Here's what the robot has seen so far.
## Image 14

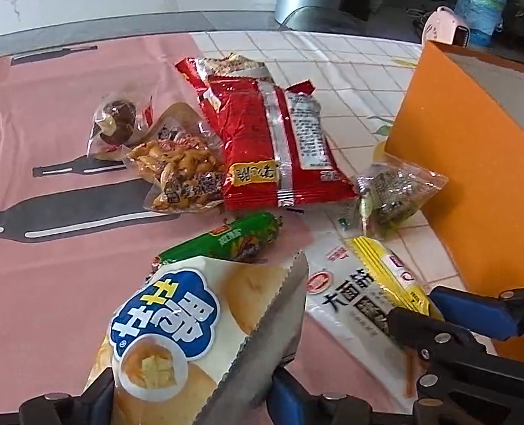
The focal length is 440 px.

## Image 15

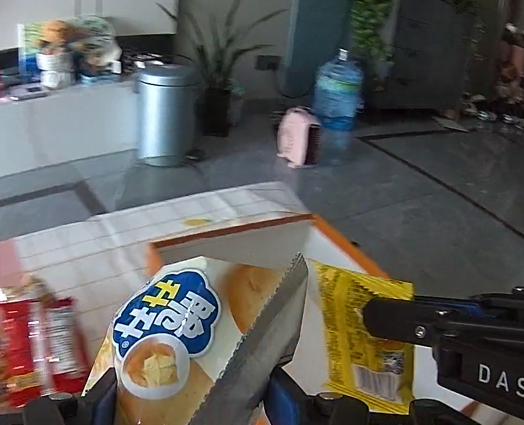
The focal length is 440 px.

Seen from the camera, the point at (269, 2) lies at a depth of 2.29 metres.
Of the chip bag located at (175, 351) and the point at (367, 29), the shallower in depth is the chip bag located at (175, 351).
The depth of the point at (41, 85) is 1.67 metres.
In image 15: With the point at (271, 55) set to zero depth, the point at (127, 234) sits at -1.85 metres.
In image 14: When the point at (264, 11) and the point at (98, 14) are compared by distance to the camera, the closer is the point at (98, 14).
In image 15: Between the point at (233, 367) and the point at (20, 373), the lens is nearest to the point at (233, 367).
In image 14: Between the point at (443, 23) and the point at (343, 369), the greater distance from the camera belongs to the point at (443, 23).
